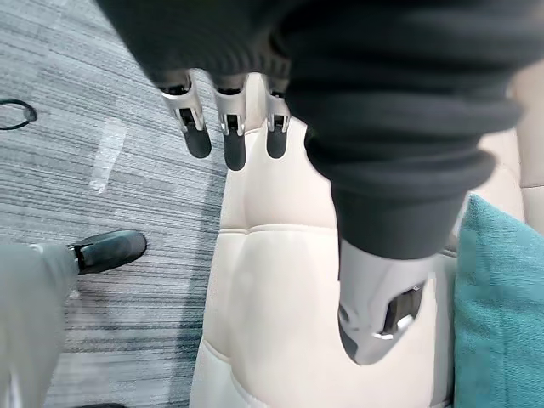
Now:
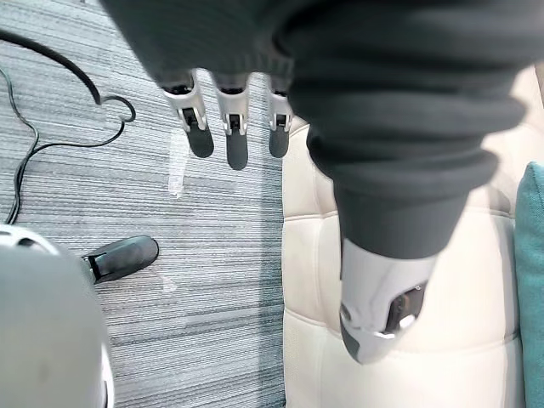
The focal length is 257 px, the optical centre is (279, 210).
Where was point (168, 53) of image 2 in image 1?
on the gripper
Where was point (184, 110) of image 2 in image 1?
on the gripper
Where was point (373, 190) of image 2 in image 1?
on the gripper
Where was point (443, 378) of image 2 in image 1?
out of view
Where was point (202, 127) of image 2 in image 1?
on the gripper
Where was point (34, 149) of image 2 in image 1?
out of view
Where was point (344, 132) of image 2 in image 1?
on the gripper
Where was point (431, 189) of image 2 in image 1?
on the gripper
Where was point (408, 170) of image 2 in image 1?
on the gripper
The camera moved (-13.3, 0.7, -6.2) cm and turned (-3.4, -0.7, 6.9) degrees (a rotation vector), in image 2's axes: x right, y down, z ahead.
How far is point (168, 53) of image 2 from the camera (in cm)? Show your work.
In image 1: it moves with the camera, so can't triangulate
Estimated depth ≈ 7.0 cm
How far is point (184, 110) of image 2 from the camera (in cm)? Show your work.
In image 1: it moves with the camera, so can't triangulate
Estimated depth ≈ 13.8 cm
